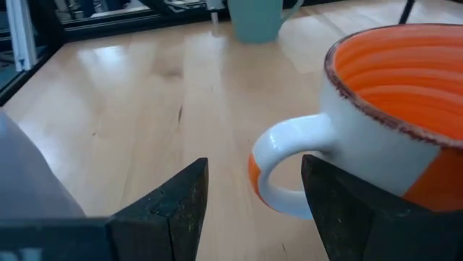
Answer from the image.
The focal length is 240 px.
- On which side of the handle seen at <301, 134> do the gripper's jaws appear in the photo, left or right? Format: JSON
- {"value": "left"}
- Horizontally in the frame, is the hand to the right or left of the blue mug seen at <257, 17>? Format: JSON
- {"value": "left"}
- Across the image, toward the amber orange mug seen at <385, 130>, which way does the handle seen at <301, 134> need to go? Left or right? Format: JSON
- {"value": "right"}
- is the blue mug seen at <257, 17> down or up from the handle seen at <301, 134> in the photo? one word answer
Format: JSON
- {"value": "up"}
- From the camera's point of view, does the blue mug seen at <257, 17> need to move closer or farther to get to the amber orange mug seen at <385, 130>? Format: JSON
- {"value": "closer"}
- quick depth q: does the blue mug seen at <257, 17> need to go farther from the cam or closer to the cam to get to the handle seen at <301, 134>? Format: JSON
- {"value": "closer"}
